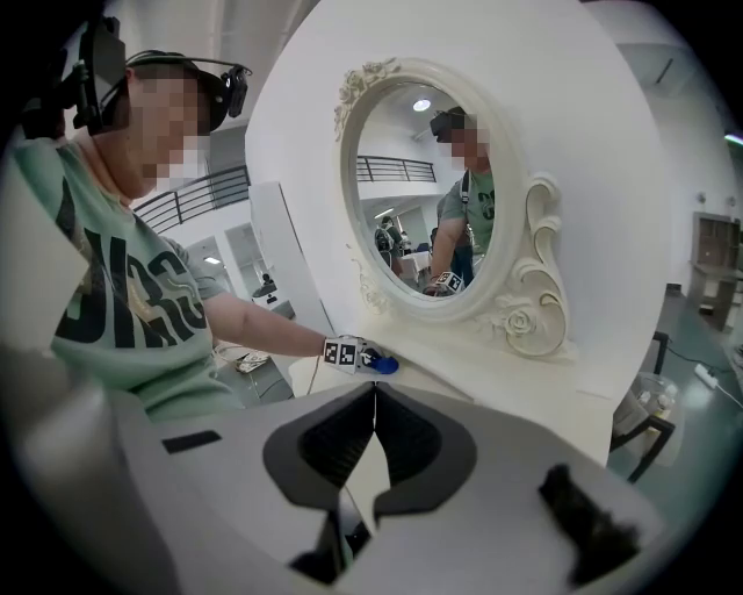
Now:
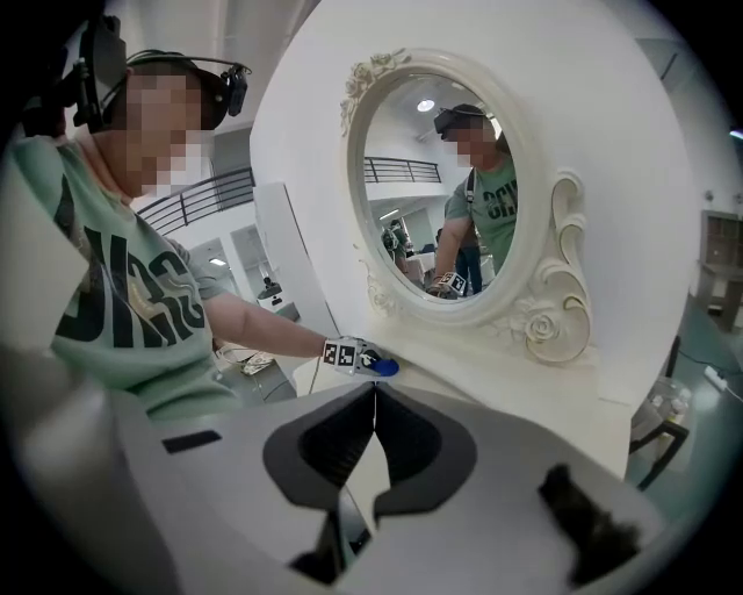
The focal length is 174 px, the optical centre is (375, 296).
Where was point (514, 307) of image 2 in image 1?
[494, 303]
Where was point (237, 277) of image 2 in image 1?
[232, 275]
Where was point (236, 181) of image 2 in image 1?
[231, 179]
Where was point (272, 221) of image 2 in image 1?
[267, 220]
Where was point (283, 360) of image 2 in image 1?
[281, 359]
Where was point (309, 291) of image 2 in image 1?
[304, 289]
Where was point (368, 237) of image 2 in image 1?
[360, 237]
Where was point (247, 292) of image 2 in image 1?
[242, 290]
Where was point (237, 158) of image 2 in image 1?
[232, 156]
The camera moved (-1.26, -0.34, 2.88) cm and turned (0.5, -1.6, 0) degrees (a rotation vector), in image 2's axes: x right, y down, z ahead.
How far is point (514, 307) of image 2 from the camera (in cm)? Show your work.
In image 1: (494, 303)
Lens distortion: too large to triangulate
Depth by eye ≈ 27.6 cm
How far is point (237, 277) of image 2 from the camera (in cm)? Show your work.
In image 1: (232, 275)
Lens distortion: too large to triangulate
Depth by eye ≈ 280.3 cm
